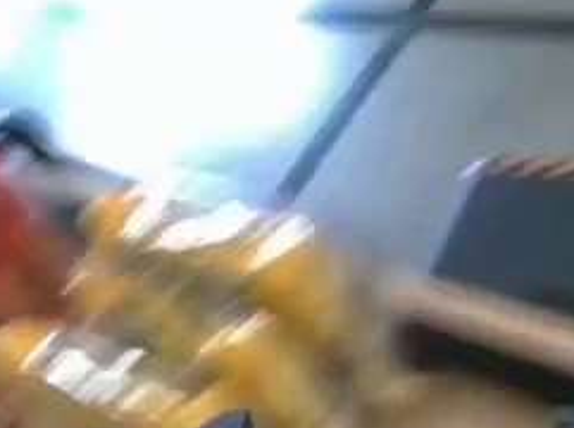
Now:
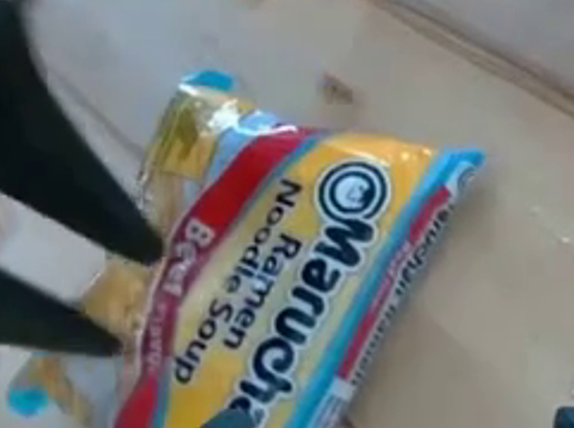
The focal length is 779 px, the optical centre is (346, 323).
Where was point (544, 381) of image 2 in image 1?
out of view
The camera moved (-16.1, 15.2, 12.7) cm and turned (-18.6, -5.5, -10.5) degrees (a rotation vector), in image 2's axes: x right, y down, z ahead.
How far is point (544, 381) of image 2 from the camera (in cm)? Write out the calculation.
Same point in image 1: out of view, so can't triangulate
Depth ≈ 22.1 cm
